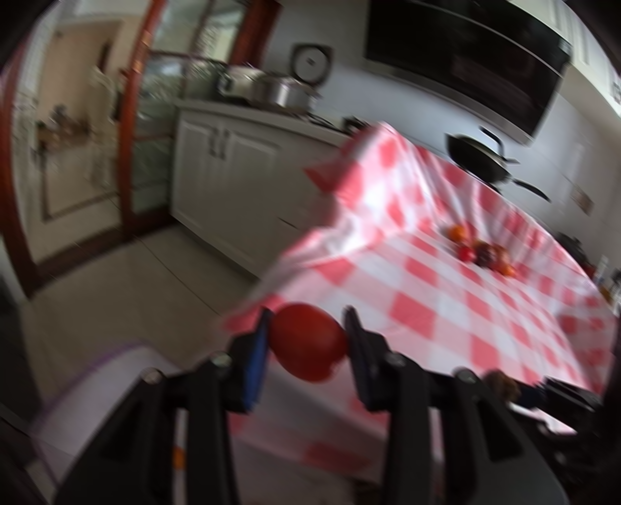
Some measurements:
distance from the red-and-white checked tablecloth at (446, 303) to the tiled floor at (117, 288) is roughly 1.189 m
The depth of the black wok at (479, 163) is 0.633 m.
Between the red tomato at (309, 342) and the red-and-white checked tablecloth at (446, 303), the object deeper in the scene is the red-and-white checked tablecloth.
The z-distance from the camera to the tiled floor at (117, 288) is 0.814 m.
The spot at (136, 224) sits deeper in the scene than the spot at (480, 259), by 0.680 m.
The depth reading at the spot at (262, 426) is 0.109 m.
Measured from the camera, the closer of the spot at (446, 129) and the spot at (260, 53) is the spot at (446, 129).
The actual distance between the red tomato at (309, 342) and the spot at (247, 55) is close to 1.708 m.
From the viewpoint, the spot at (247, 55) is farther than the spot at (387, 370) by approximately 1.027 m.
